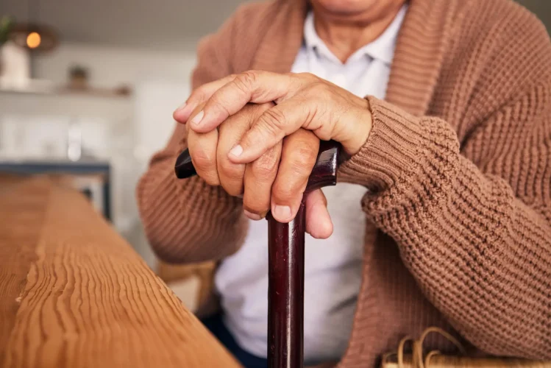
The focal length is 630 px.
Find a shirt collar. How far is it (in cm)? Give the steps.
Position in the image: (368, 50)
Edge pixels: (304, 41), (396, 40)
Apparent size = √((396 − 304)² + (41 − 40)²) = 92 px
Actual size ≈ 11.5 cm
Depth = focal length × actual size / apparent size = 630 × 11.5 / 92 = 78.8 cm
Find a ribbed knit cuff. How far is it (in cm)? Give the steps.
Position in the image: (385, 149)
Edge pixels: (366, 186), (404, 112)
Apparent size = √((404 − 366)² + (186 − 112)²) = 83 px
Actual size ≈ 7.7 cm
Depth = focal length × actual size / apparent size = 630 × 7.7 / 83 = 58.4 cm
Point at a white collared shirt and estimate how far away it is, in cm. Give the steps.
Position in the image: (326, 253)
Edge pixels: (265, 356), (406, 6)
Apparent size = √((406 − 265)² + (356 − 6)²) = 377 px
Actual size ≈ 47.8 cm
Depth = focal length × actual size / apparent size = 630 × 47.8 / 377 = 79.9 cm
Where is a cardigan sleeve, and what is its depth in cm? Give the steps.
Position in the image: (192, 198)
Edge pixels: (183, 260), (229, 19)
Apparent size = √((229 − 183)² + (260 − 19)²) = 245 px
Actual size ≈ 30.3 cm
Depth = focal length × actual size / apparent size = 630 × 30.3 / 245 = 77.9 cm
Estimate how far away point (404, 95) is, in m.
0.726
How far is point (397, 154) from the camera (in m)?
0.578
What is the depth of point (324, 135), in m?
0.547
